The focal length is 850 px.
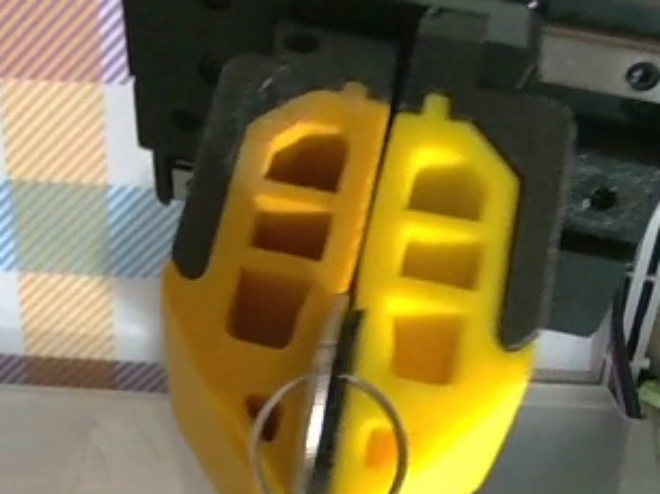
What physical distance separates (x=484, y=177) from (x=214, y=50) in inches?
2.18

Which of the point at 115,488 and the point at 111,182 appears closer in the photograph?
the point at 115,488

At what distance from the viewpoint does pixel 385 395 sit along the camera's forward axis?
106 millimetres

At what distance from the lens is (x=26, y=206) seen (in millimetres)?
746

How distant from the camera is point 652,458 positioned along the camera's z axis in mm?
700

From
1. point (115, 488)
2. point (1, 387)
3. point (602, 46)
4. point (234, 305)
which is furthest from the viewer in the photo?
point (1, 387)

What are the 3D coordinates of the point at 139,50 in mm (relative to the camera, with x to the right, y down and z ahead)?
(-34, -34, 151)

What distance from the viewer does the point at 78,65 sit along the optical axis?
0.700 meters

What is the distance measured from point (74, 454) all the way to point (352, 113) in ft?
1.941

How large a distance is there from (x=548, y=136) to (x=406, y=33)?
0.102ft

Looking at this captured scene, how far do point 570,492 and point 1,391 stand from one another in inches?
18.97

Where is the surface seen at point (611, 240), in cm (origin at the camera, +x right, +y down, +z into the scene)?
(5.5, -0.1, 16.8)

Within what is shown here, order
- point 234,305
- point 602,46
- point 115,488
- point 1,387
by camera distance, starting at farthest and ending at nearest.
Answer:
point 1,387 → point 115,488 → point 602,46 → point 234,305

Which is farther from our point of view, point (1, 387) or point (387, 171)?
point (1, 387)

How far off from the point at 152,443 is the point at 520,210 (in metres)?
0.598

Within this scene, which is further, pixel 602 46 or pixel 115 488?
pixel 115 488

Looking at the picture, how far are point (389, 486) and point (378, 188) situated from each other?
0.042 meters

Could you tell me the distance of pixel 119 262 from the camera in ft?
2.524

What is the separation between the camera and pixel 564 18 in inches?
5.99

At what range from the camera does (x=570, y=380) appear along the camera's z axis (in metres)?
0.801

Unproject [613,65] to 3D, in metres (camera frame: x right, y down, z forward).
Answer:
(0.049, -0.031, 0.150)

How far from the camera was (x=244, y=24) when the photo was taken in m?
0.145

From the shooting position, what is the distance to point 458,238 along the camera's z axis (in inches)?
4.63
